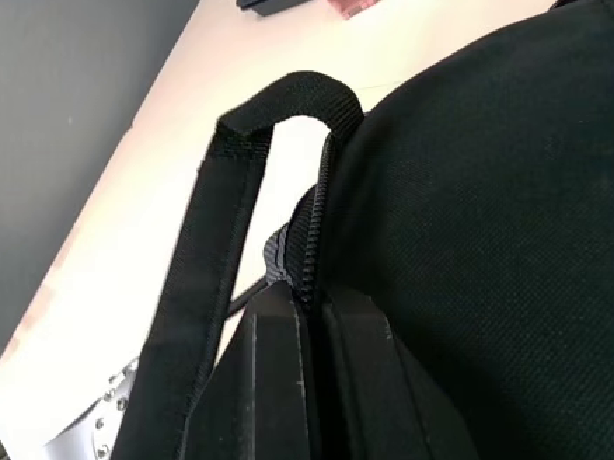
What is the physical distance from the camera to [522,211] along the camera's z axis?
10.5 centimetres

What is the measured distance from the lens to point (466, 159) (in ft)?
0.382

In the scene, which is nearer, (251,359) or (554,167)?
(251,359)

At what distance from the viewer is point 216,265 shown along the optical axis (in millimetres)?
112

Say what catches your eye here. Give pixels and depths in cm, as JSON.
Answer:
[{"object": "laptop bag", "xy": [534, 236], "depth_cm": 10.2}]

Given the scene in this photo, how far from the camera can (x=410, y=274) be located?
10.7 centimetres

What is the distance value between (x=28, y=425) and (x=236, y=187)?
18.75 inches

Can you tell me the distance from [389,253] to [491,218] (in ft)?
0.066

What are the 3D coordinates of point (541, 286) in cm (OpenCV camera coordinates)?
(3.9, 1.0, 9.6)

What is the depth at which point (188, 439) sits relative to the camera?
0.199 ft

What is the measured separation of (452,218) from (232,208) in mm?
44

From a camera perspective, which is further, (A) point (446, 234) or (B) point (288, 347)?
(A) point (446, 234)

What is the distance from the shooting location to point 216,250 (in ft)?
0.370

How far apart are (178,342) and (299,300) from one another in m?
0.029

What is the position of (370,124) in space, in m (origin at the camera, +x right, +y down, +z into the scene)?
(0.014, -0.024, 0.129)

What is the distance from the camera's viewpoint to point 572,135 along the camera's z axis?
11.2 cm

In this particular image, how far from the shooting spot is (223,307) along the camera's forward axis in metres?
0.110
